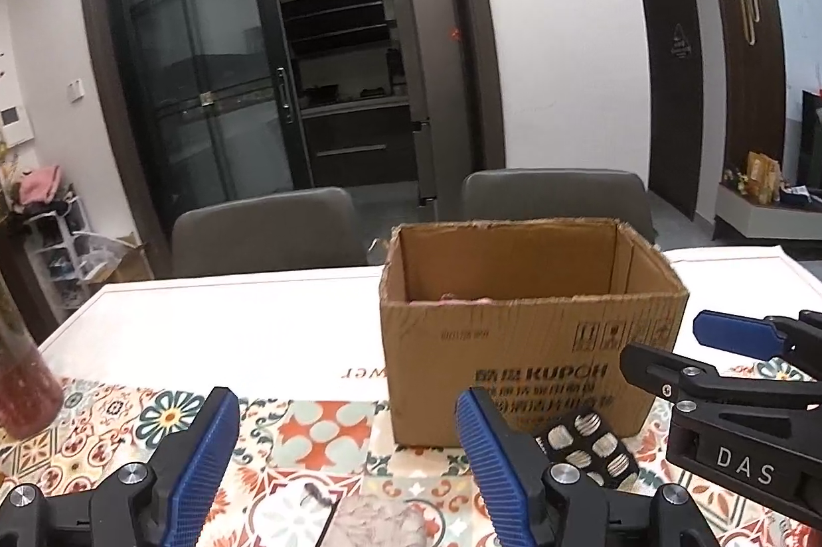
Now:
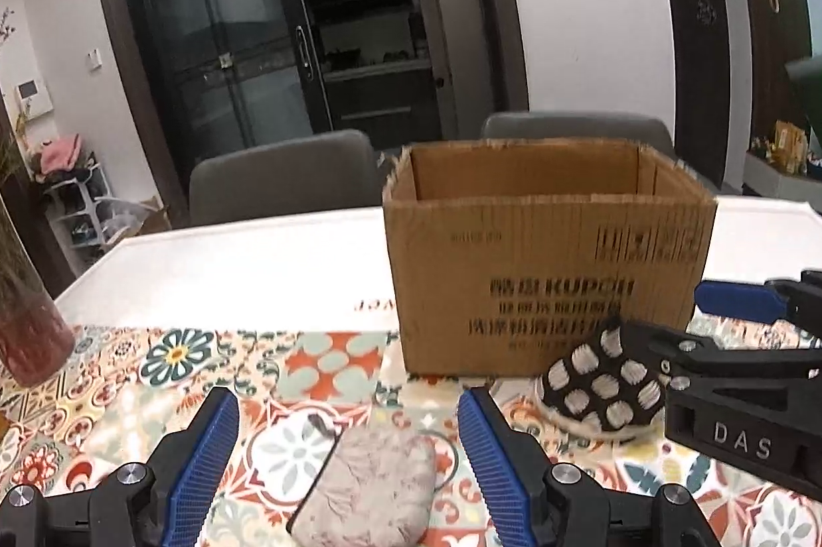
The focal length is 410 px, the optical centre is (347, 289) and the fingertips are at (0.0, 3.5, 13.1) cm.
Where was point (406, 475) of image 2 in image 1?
[400, 544]
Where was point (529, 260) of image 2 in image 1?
[512, 353]
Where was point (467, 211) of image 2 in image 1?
[457, 312]
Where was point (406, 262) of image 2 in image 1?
[399, 354]
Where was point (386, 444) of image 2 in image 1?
[379, 514]
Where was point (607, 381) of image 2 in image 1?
[580, 456]
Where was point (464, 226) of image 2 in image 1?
[454, 325]
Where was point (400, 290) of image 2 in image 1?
[392, 377]
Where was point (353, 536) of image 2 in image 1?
out of view
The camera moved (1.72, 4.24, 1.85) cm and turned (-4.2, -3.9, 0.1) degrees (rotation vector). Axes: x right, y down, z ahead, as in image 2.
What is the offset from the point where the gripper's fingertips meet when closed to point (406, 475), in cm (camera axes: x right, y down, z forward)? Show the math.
In image 1: (400, 544)
Lens distortion: too large to triangulate
Depth ≈ 22.7 cm
Right of the camera ≈ 3.5 cm
Down from the camera ≈ 11.3 cm
From the fingertips = (right, down, depth) - fingertips = (3.5, 11.3, 22.7) - (0.0, 3.5, 13.1) = (3.5, 7.8, 9.6) cm
If I closed now, would that point be between the fingertips? no
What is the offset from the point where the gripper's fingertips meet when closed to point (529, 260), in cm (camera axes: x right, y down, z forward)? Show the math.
In image 1: (512, 353)
Lens distortion: too large to triangulate
Depth ≈ 23.7 cm
Right of the camera ≈ 11.3 cm
Down from the camera ≈ -1.8 cm
From the fingertips = (right, down, depth) - fingertips = (11.3, -1.8, 23.7) - (0.0, 3.5, 13.1) = (11.3, -5.3, 10.6) cm
If I closed now, would that point be between the fingertips? no
